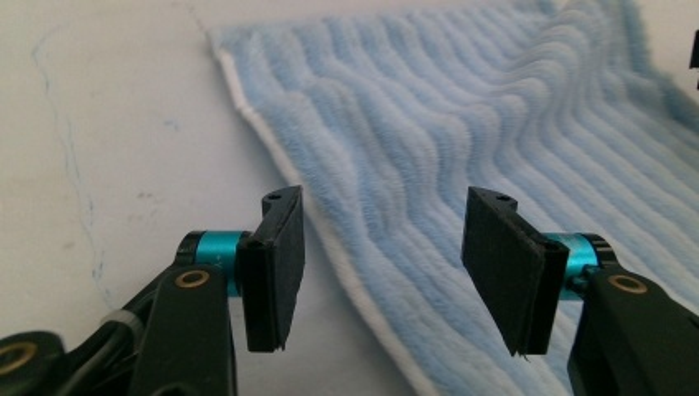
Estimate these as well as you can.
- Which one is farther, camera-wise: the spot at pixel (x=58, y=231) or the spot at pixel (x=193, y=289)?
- The spot at pixel (x=58, y=231)
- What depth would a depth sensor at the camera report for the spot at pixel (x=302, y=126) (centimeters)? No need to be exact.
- 14 centimeters
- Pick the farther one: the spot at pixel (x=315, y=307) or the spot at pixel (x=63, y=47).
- The spot at pixel (x=63, y=47)
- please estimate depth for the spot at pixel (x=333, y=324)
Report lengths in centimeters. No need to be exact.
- 11 centimeters
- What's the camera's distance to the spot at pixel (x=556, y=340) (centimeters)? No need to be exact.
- 11 centimeters
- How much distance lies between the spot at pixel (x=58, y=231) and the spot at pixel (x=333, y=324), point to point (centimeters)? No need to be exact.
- 9 centimeters
